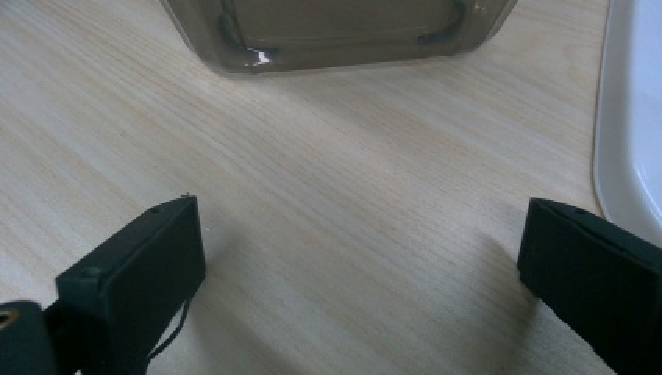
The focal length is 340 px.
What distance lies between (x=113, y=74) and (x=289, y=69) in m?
0.070

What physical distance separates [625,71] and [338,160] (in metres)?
0.108

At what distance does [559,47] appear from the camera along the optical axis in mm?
140

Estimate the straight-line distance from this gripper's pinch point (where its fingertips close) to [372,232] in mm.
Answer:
12

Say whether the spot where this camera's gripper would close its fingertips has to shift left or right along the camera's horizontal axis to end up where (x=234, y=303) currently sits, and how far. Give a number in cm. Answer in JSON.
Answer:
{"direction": "left", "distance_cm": 3.5}

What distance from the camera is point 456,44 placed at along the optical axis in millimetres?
138

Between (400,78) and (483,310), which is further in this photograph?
(400,78)

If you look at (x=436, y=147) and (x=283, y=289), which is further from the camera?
(x=436, y=147)

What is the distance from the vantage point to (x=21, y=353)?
1.74 inches

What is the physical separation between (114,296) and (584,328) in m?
0.088

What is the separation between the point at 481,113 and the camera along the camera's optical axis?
12.4 centimetres

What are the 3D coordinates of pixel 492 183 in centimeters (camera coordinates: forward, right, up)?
(11.1, 5.3, 0.1)

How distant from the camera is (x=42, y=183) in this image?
0.112 m

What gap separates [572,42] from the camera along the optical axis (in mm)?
141

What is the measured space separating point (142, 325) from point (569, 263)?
0.085 m

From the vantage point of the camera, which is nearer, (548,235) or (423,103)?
(548,235)

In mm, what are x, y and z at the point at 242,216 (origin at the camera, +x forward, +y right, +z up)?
(106, -27, -9)

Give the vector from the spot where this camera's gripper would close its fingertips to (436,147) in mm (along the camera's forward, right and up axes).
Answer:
(5, 28, 20)

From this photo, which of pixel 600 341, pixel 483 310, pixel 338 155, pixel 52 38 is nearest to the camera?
pixel 600 341

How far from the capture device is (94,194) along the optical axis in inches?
4.31

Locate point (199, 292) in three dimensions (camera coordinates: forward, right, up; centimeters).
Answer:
(9.6, -3.7, -3.0)

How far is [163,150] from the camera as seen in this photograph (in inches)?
4.61

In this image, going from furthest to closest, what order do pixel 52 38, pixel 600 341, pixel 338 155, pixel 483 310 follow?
1. pixel 52 38
2. pixel 338 155
3. pixel 483 310
4. pixel 600 341

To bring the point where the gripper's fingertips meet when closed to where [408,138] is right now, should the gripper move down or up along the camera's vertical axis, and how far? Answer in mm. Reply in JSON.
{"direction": "up", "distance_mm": 24}

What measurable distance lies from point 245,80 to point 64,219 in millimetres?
77

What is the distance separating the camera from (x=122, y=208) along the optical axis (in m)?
0.107

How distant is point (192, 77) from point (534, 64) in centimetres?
13.6
